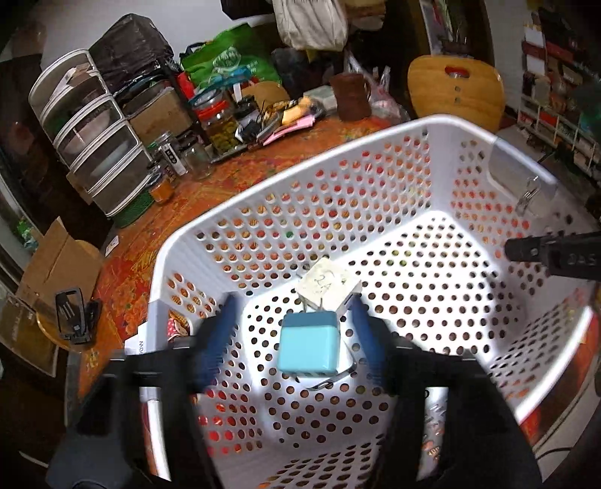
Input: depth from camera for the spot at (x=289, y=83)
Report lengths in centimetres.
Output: Maybe 101.3 centimetres.
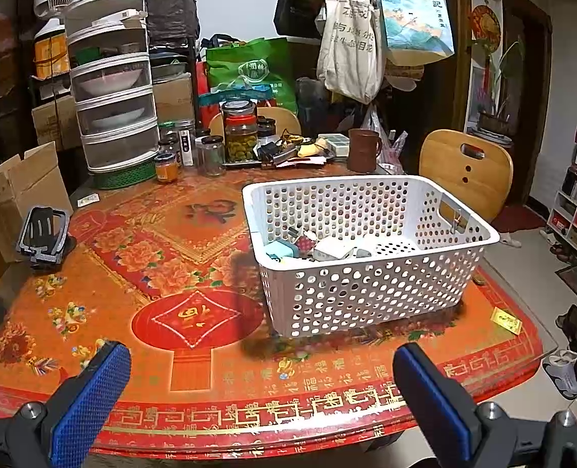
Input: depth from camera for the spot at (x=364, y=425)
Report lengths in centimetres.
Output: Maybe 27.5 centimetres.
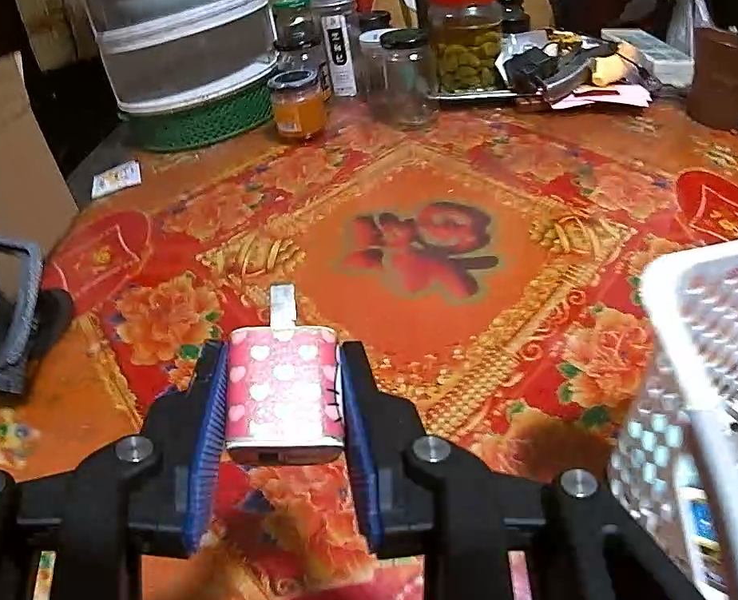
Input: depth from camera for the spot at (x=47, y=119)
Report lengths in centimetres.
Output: Maybe 98.3 centimetres.
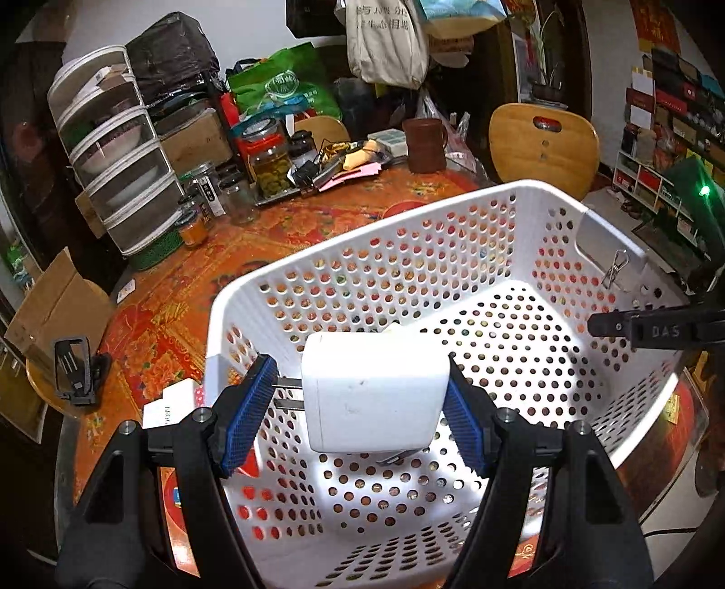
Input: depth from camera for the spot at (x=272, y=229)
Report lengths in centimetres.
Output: Maybe 56.2 centimetres.
